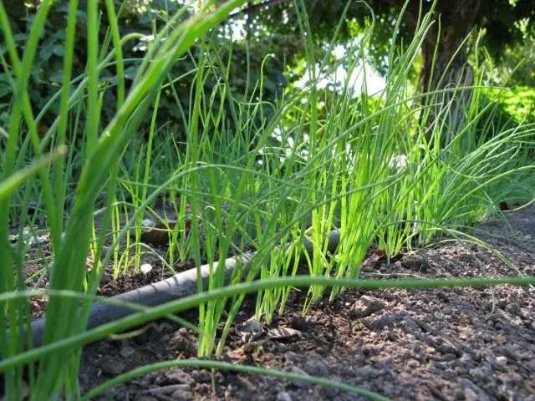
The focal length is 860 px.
Which sits further from the lens, the spot at pixel 51,328 or the black irrigation hose?

The black irrigation hose.

Compute the depth of the spot at pixel 217,273 in camera coordinates. Use m.

0.559 m.

Checking: how far is the spot at pixel 499,323 from my camera right now? Use m.

0.636 m.

does the spot at pixel 284,342 exceed 1.1 m in distance from the camera
(Y/N)

N.

I need the actual distance from the spot at pixel 284,342 to the black irrigation hose near 168,291, not the on-screen one. Use m.

0.109 m.

Please determine how far apart the spot at pixel 51,328 and the spot at pixel 217,273 are. Use m.

0.130 m.

